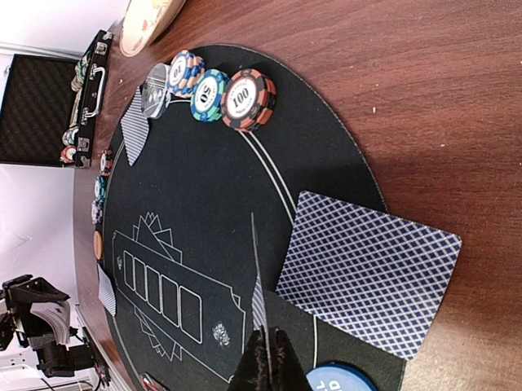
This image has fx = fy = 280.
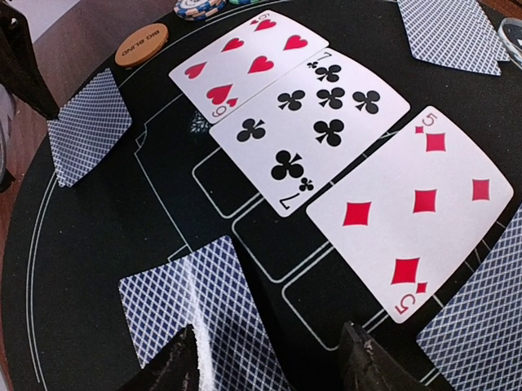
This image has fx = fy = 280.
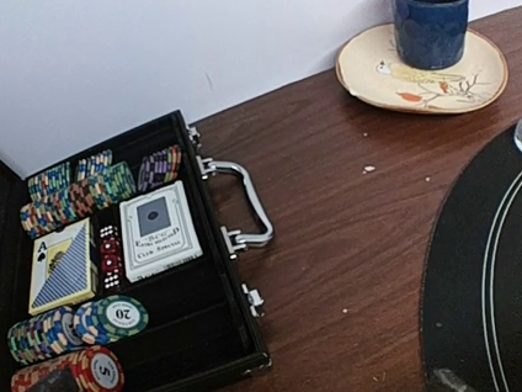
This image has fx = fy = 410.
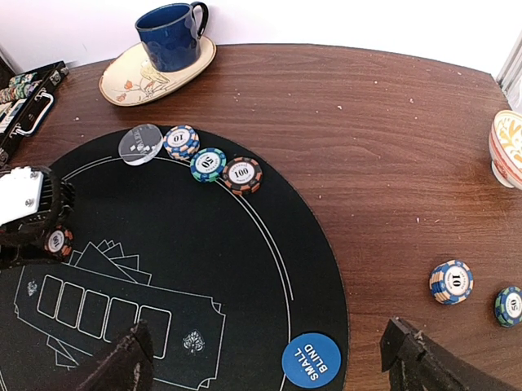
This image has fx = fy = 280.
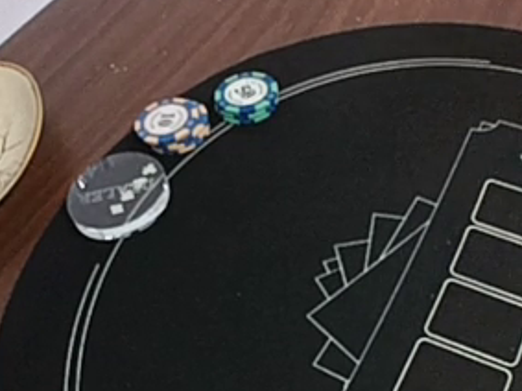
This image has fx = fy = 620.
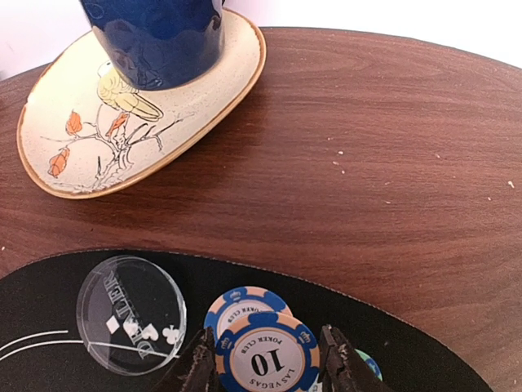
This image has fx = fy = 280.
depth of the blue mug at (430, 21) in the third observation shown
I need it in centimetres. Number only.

38.3

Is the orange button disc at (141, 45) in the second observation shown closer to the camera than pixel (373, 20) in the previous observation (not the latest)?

yes

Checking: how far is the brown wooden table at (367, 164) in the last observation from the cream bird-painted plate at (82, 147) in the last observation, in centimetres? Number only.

18.5

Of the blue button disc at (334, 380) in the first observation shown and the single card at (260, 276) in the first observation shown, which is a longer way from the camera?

single card

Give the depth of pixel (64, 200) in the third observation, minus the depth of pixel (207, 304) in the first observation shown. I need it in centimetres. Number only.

17.3

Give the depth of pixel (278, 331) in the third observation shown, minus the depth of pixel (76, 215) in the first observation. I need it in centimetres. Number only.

-28.8

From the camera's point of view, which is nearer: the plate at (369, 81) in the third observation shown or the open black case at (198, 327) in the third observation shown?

open black case

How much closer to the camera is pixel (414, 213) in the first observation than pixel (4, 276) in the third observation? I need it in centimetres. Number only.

21.6

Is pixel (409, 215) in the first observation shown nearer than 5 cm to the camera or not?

no

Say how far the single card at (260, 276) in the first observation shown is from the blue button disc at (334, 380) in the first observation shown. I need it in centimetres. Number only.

7.6

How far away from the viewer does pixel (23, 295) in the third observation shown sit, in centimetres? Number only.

32.1

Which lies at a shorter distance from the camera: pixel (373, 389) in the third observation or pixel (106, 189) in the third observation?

pixel (373, 389) in the third observation

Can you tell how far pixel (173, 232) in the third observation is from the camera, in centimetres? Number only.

33.7

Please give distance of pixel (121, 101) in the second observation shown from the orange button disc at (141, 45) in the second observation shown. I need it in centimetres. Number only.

6.0

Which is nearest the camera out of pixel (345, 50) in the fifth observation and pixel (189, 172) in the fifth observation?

pixel (189, 172) in the fifth observation

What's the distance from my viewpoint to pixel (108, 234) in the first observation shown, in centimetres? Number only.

37.0

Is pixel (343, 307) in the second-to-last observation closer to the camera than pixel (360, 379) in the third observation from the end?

no

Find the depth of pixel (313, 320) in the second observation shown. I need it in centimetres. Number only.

9.8

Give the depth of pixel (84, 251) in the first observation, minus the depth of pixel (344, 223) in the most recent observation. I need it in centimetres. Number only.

36.8

